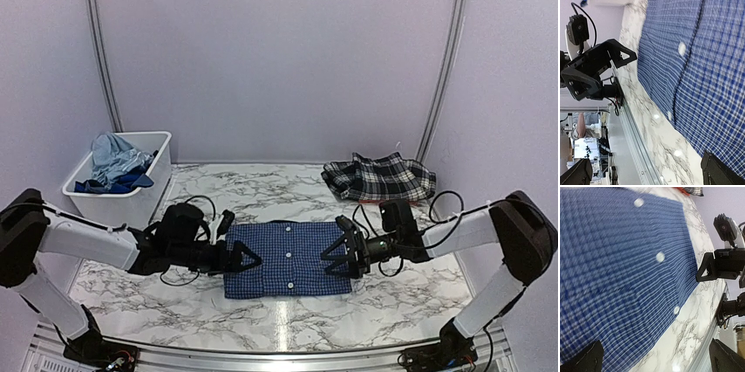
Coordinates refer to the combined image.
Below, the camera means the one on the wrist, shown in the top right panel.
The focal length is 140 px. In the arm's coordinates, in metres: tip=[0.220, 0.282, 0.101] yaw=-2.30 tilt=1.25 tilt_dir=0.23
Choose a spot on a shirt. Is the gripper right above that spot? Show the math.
Shirt: pixel (726, 60)
Spot straight below the gripper: (712, 150)
Offset right in the image ≈ 0.033 m
Offset up in the image ≈ 0.078 m
Image right, in the arm's axes = (cos(yaw), sin(yaw)) = (cos(-2.30), sin(-2.30)) = (-0.666, -0.746)
Image up, in the arm's axes = (-sin(yaw), cos(yaw)) = (0.746, -0.666)
Move = offset right × image right + offset up × image up = 0.033 × (-0.666, -0.746) + 0.078 × (0.746, -0.666) = (0.036, -0.077) m
Target = tip + move = (0.220, 0.282) + (0.036, -0.077) = (0.256, 0.205) m
Distance to move = √(0.036² + (-0.077)²) = 0.085 m
Lined up (within 0.02 m)? 0.085 ≥ 0.02, so no
